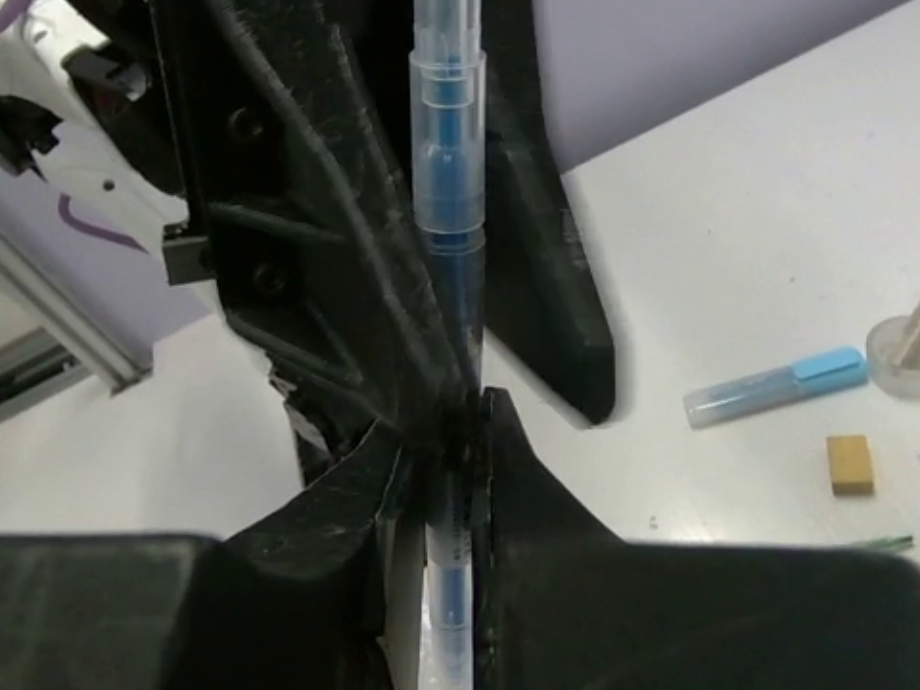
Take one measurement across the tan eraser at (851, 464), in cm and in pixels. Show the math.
True size ≈ 3.5 cm
Edge pixels: (851, 436), (851, 495)
Apparent size = 495 - 436 = 59 px
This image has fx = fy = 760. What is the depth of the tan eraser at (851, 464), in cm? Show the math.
Distance = focal length × true size / apparent size = 760 × 3.5 / 59 = 45.1 cm
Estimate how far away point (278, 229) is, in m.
0.139
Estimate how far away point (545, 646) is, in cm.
3.0
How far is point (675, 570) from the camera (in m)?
0.032
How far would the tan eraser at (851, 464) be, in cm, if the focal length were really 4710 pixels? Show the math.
Distance = focal length × true size / apparent size = 4710 × 3.5 / 59 = 279.4 cm
